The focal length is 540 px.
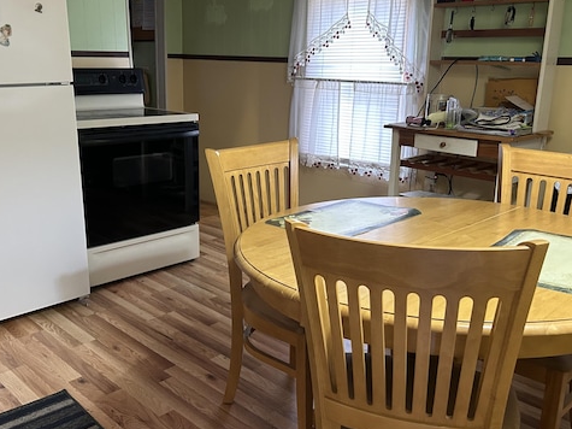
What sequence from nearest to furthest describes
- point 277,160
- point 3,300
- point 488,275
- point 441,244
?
point 488,275 → point 441,244 → point 277,160 → point 3,300

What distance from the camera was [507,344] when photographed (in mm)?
1005

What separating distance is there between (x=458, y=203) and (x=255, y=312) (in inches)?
35.5

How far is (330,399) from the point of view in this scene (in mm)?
1172

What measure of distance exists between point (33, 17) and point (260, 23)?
2.47 metres

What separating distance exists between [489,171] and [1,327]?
107 inches

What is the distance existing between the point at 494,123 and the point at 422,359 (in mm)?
2371

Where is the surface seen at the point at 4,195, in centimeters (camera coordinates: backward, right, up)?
(-247, -132, 9)

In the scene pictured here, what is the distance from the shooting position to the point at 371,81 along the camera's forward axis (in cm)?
390

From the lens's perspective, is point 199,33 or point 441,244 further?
point 199,33

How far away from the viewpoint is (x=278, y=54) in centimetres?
451

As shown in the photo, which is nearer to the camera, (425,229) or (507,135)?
(425,229)

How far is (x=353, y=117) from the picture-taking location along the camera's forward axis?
4.07 metres

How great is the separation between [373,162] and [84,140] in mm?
2093

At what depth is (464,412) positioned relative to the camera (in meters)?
1.09

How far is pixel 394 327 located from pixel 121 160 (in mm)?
2269

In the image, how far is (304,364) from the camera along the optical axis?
5.68 ft

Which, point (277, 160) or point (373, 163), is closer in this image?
point (277, 160)

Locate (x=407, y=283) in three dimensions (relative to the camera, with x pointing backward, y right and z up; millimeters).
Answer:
(-956, 212, -121)

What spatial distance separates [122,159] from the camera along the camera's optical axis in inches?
116

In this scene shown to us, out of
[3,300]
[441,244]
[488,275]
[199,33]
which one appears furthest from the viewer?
[199,33]

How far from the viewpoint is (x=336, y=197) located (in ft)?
14.2

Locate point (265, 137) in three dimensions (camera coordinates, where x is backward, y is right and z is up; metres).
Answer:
(-4.82, -0.19, 0.69)
